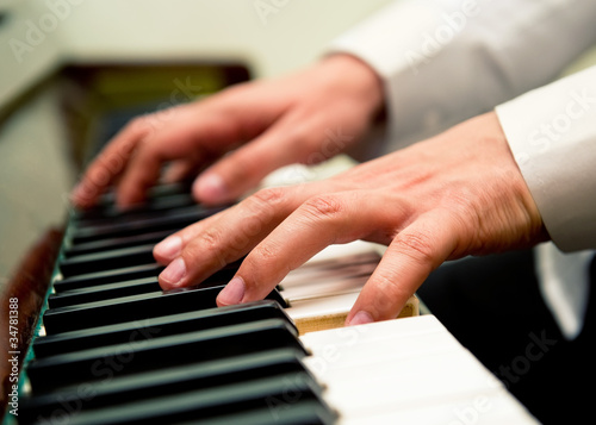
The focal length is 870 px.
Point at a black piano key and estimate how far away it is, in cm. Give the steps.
Location: (162, 383)
Edges: (19, 412), (303, 355)
Apparent size = sqrt((303 - 19)^2 + (412 - 355)^2) = 290 px
Real size: about 9.0 cm
Depth = focal length * real size / apparent size = 870 * 9.0 / 290 = 27.0 cm
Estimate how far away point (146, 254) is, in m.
0.37
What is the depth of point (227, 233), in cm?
33.7
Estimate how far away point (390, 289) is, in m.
0.30
